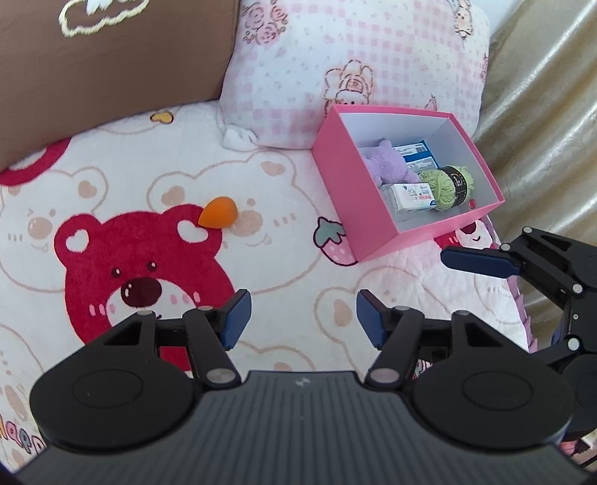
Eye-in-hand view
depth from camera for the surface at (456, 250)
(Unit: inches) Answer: 6.9 in
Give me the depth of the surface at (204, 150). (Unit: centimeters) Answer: 39.6 cm
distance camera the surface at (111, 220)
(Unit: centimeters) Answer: 31.4 cm
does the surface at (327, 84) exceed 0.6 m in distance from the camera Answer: no
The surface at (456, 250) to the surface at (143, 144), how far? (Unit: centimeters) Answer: 42.6 cm
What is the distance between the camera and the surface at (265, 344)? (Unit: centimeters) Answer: 31.4 cm
